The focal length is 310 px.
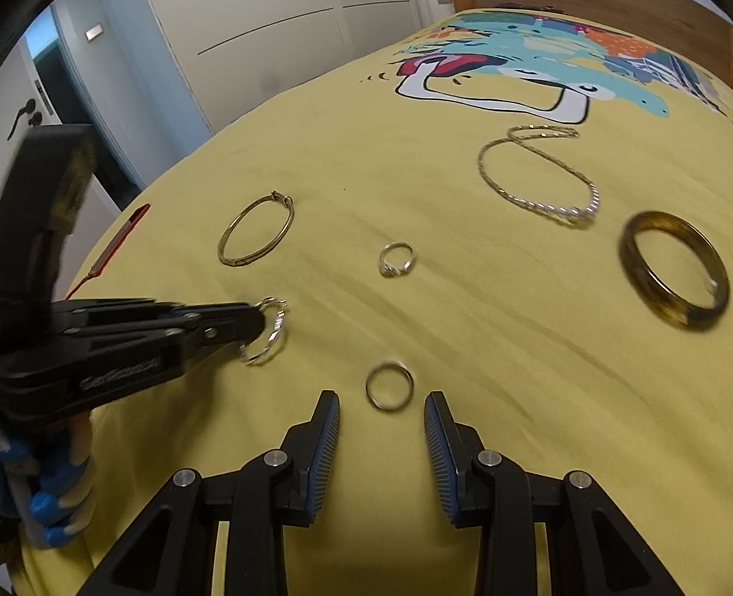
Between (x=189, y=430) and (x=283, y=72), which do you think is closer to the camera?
(x=189, y=430)

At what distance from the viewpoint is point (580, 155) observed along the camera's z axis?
16.6cm

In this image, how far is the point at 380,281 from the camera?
150mm

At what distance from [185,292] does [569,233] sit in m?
0.252

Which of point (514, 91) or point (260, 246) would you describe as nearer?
point (260, 246)

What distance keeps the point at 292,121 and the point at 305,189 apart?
233mm

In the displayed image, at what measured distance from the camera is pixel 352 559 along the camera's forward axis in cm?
8.2

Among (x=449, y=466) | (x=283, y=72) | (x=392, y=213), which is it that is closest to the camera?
(x=449, y=466)

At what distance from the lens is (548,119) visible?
0.676ft

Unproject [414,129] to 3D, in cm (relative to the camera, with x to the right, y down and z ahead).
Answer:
(4.0, -14.9, 23.9)

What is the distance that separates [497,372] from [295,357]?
0.296 feet

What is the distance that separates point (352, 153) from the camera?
0.239 metres

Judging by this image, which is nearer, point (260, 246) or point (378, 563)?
point (378, 563)

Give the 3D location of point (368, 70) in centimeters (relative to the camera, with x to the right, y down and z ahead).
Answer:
(-0.2, -45.4, 49.1)

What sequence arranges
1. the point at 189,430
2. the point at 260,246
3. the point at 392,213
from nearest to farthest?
the point at 189,430
the point at 392,213
the point at 260,246

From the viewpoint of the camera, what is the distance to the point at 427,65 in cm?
40.3

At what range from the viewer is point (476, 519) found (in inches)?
2.33

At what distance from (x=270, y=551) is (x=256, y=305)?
0.463 ft

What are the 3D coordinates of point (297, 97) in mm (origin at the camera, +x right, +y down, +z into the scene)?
(-138, -394, 499)

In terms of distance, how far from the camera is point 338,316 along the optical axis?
14.6 cm

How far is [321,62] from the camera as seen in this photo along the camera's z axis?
99.5cm

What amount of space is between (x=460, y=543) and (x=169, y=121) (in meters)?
1.435

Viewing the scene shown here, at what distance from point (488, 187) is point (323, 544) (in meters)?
0.199
